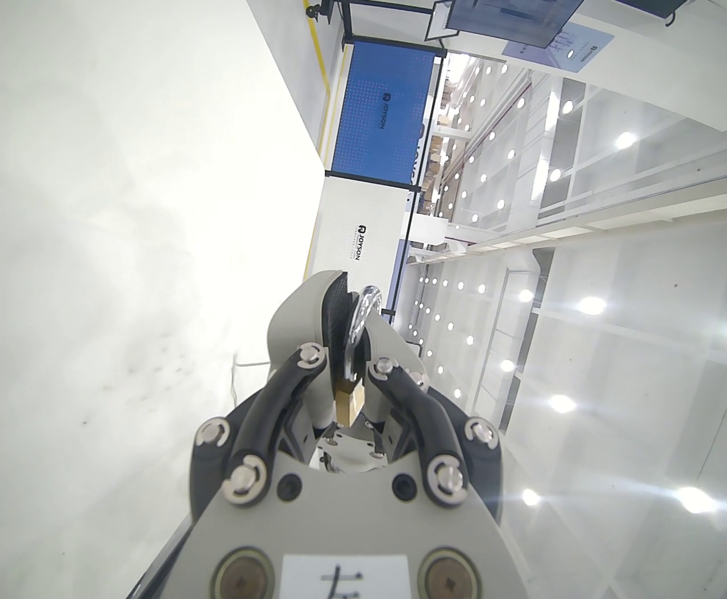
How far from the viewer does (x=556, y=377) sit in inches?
155.82

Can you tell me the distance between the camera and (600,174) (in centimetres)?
357.1

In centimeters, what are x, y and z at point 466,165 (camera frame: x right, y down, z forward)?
(283.2, -336.9, 668.5)

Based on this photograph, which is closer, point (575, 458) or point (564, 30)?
point (564, 30)

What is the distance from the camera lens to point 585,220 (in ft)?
11.80

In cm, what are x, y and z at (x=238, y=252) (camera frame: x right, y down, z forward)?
(-13.8, -5.7, 32.3)

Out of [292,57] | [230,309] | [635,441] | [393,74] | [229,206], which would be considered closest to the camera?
[229,206]

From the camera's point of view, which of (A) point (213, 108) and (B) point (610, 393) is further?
(B) point (610, 393)

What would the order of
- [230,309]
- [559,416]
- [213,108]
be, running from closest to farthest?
1. [213,108]
2. [230,309]
3. [559,416]

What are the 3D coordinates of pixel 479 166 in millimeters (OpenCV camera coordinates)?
(2905, -3086, 6161)

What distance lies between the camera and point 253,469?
2.43 inches

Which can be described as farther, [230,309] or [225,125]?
[230,309]

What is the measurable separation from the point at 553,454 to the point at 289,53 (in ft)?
17.56

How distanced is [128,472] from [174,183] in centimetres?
24.8

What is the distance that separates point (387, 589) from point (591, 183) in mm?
5309

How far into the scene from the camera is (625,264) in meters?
3.34

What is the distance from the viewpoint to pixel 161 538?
0.30m

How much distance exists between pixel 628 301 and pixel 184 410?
4700 millimetres

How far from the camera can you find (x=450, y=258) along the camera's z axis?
23.305 ft

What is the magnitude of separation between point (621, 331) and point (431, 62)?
3822 millimetres

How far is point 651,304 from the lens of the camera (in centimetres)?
297.9

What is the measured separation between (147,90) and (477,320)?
652.6cm

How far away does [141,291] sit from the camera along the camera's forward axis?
7.64 inches
